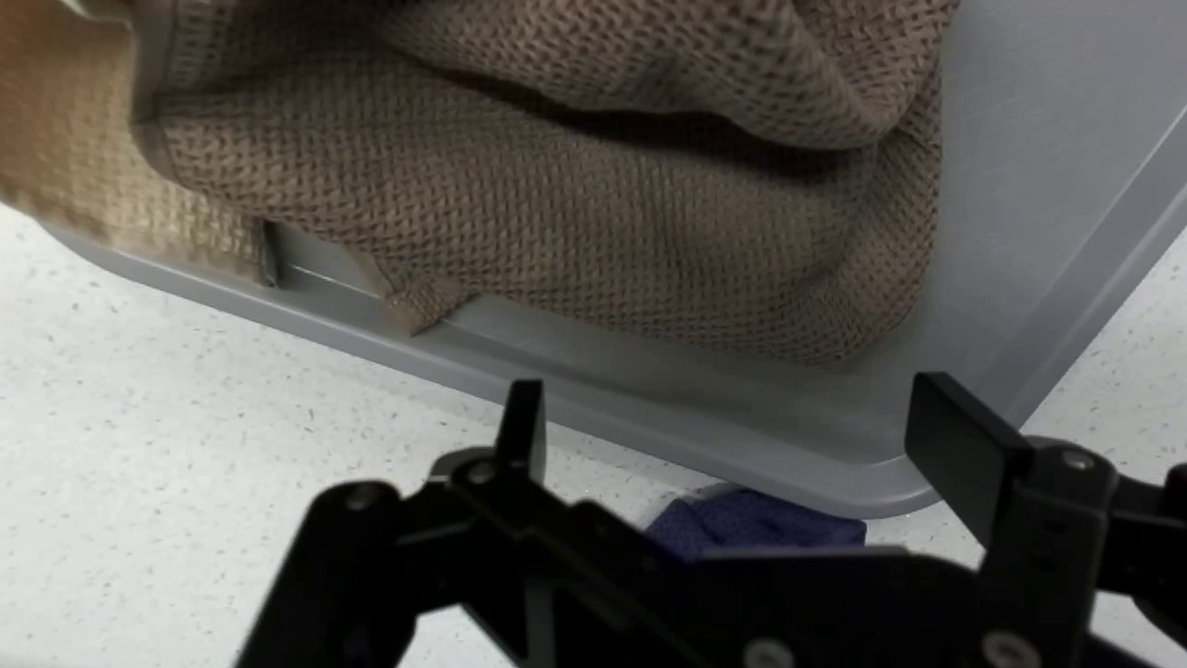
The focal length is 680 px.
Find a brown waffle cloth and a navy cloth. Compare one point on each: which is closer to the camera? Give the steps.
Brown waffle cloth: at (644, 165), depth: about 23.4 cm
Navy cloth: at (739, 518), depth: about 29.9 cm
Depths: 23.4 < 29.9
Answer: brown waffle cloth
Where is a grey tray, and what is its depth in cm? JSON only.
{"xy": [1065, 128], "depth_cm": 25.4}
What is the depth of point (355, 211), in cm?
20.7
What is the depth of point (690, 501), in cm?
32.7
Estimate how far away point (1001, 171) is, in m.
0.26
